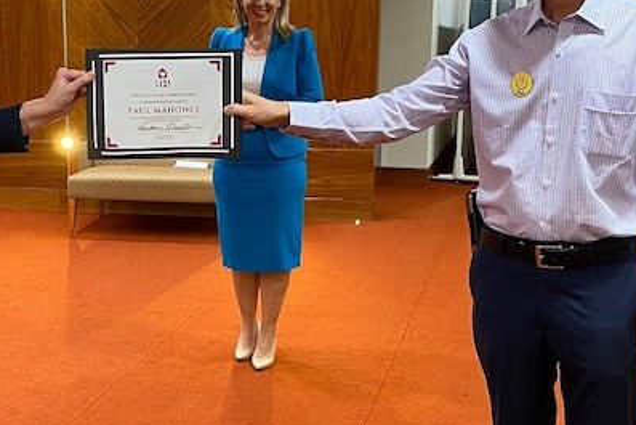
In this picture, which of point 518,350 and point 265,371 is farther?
point 265,371

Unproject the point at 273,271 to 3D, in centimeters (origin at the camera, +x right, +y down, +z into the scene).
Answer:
(-20, 25, 400)

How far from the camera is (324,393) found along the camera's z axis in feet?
12.8

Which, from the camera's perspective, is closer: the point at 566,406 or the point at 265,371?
the point at 566,406

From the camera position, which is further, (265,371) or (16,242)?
(16,242)

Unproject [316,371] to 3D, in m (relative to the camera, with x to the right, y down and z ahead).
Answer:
(-0.02, 0.68, 4.15)

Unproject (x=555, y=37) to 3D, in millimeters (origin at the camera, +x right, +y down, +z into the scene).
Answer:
(527, -394, 2128)

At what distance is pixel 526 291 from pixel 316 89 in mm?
1801

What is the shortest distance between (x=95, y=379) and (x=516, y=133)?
2.43 m

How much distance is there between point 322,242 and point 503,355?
409 cm

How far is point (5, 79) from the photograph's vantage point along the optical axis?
7.09m

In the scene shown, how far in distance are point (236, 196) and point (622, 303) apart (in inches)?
78.7

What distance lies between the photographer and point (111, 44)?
6.89m

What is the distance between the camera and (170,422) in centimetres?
357

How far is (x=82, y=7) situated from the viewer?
6.86 meters

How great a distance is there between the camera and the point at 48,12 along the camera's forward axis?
6.91m

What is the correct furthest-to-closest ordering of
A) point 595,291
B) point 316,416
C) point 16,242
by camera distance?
1. point 16,242
2. point 316,416
3. point 595,291

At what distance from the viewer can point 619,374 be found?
217cm

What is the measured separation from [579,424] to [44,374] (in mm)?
2485

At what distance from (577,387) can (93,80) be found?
142 cm

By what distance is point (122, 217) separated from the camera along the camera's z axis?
23.0ft

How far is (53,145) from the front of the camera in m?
7.16

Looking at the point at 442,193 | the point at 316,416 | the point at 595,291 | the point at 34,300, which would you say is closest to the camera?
the point at 595,291
